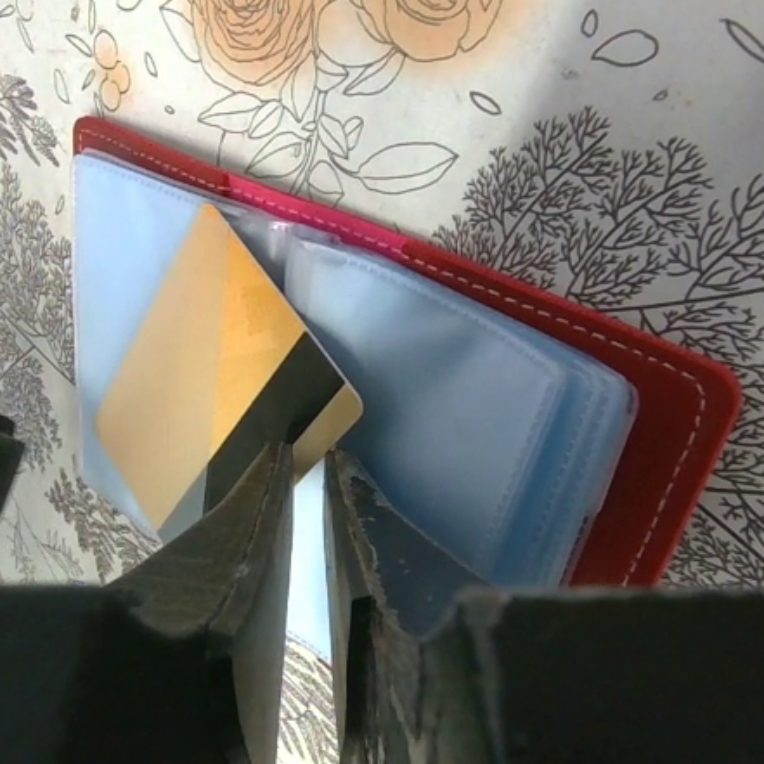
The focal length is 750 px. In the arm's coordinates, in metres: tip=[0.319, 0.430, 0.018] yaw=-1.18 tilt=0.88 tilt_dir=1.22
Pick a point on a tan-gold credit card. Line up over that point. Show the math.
Tan-gold credit card: at (231, 383)
Spot straight below the gripper: (308, 462)
Error right in the image ≈ -0.022 m
Error up in the image ≈ 0.011 m
Image right, in the arm's axes = (cos(yaw), sin(yaw)) = (cos(-1.18), sin(-1.18)) = (0.381, -0.925)
Image up, in the arm's axes = (-sin(yaw), cos(yaw)) = (0.925, 0.381)
Move = error right × image right + error up × image up = -0.022 × (0.381, -0.925) + 0.011 × (0.925, 0.381) = (0.002, 0.025) m
New position = tip + move = (0.319, 0.430) + (0.002, 0.025) = (0.321, 0.455) m
Length of the move = √(0.002² + 0.025²) = 0.025 m
Lined up before the move (within 0.02 m)? 0.025 ≥ 0.02, so no
